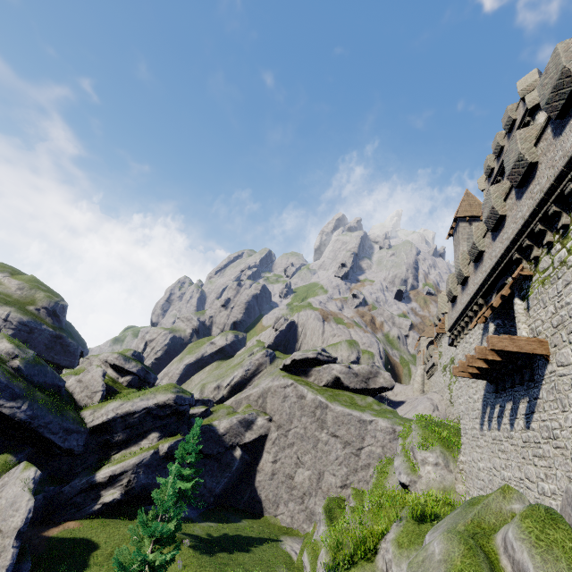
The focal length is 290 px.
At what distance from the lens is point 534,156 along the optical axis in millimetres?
10711

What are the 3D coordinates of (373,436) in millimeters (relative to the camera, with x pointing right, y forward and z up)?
(10569, 34688, -18265)

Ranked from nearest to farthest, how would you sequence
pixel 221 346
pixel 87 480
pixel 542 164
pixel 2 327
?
pixel 542 164
pixel 87 480
pixel 2 327
pixel 221 346

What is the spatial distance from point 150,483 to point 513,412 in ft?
115

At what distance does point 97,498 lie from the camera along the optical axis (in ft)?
95.2

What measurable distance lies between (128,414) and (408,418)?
35.0m

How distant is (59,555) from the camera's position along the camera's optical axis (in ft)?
77.3

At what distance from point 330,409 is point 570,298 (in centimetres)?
3437

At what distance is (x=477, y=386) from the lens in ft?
56.0

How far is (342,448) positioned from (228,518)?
54.4 ft

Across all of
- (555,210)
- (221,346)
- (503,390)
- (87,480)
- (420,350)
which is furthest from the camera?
(221,346)

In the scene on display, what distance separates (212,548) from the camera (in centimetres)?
2753

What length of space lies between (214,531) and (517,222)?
39.3m

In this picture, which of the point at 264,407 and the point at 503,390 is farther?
the point at 264,407

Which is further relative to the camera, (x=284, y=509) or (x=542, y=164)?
(x=284, y=509)

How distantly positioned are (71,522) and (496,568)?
36.9m

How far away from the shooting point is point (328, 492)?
1368 inches

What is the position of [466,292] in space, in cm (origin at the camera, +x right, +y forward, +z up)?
(1191, 1891, -44)

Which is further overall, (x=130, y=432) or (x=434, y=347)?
(x=434, y=347)

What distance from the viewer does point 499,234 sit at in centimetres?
1395

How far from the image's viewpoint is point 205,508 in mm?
36906

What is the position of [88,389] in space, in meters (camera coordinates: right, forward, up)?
(-24.29, 35.09, -12.67)

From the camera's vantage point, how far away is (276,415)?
43500 mm
